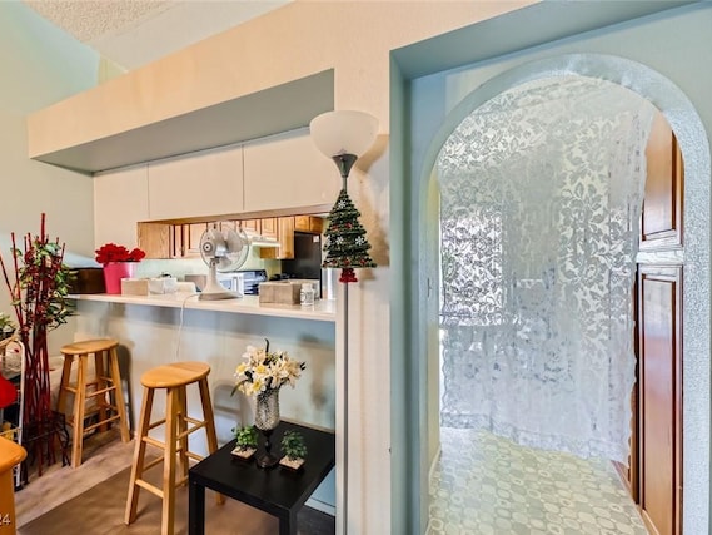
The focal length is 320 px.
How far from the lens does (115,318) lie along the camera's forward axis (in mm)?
2292

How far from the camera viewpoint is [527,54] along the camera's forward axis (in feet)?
3.66

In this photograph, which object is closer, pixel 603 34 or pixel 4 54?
pixel 603 34

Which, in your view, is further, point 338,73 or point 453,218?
point 453,218

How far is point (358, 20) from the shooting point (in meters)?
1.13

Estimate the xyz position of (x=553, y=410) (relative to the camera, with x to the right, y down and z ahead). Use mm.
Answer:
(912, 663, 1546)

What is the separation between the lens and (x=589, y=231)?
1.46m

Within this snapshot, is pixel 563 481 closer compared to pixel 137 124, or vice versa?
pixel 137 124

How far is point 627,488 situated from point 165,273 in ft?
11.0

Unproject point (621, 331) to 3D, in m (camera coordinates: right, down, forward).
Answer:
(1.15, 0.28, 1.47)

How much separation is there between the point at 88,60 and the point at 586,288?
3.59 metres

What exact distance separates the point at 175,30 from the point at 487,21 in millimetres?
2064

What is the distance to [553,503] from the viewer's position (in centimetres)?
171

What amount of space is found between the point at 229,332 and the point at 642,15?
2.18m

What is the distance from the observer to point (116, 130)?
1.63 meters

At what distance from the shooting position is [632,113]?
1.44m

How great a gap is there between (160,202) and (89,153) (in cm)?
49

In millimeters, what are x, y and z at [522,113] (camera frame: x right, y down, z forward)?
(770, -718, 1546)

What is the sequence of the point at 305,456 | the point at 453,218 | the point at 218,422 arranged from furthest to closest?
the point at 218,422, the point at 453,218, the point at 305,456

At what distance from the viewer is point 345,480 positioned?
1.23 metres

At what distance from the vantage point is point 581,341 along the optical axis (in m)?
1.51

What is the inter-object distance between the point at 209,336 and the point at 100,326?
1.09m

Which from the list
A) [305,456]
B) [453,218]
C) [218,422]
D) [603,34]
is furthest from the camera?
[218,422]
